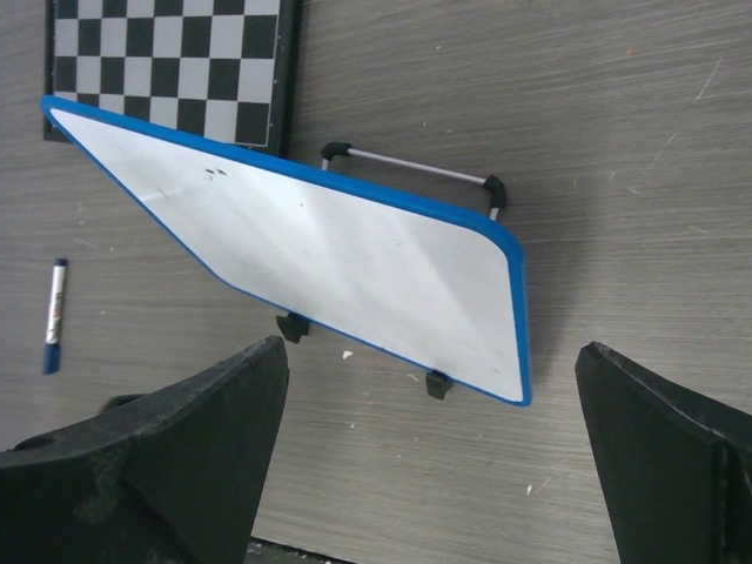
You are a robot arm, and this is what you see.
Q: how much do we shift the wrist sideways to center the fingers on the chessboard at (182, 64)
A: Left 231 millimetres
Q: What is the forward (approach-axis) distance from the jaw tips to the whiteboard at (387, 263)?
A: Approx. 88 millimetres
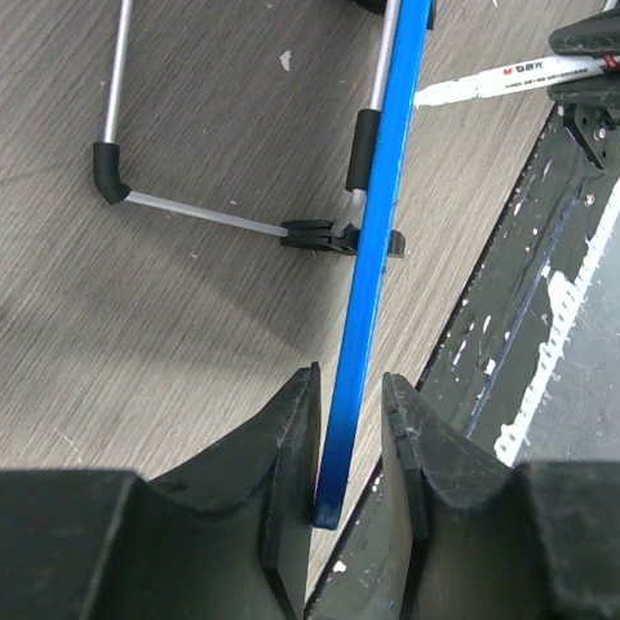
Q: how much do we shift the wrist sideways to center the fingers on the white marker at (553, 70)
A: Right 78 millimetres
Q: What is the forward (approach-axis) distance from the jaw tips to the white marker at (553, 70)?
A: Approx. 127 millimetres
